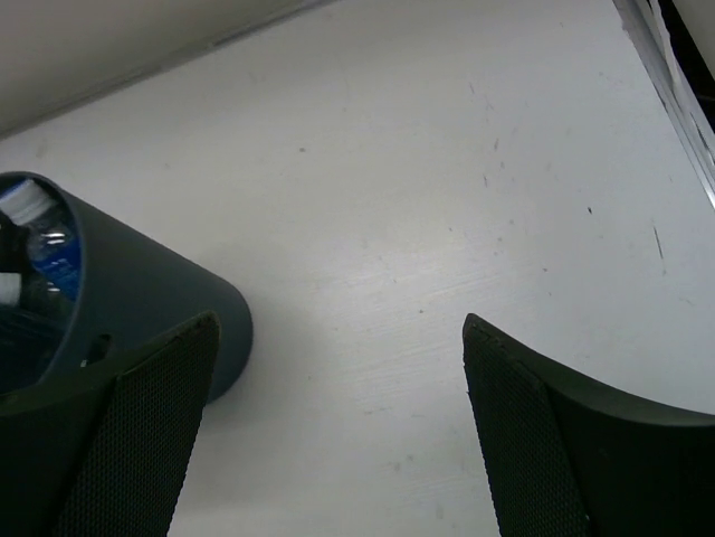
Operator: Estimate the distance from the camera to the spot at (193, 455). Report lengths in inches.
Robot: 19.2in
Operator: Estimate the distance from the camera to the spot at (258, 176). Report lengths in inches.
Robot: 22.1in
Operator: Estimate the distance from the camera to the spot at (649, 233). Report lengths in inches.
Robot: 16.2in
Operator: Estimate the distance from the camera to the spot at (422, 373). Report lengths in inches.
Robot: 17.3in
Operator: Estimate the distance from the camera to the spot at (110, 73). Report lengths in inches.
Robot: 27.5in
